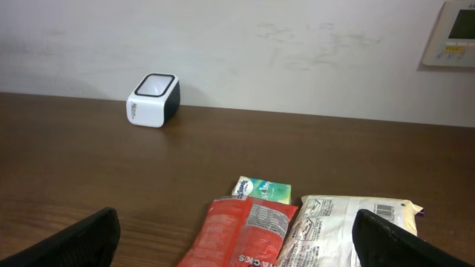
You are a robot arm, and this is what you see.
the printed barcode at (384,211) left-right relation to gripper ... right
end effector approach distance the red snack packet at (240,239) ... 101 millimeters
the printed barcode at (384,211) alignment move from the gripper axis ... right 156 millimeters / down 108 millimeters
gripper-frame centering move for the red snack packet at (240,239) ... right 4 millimeters / down 124 millimeters
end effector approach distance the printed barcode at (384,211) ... 123 millimeters
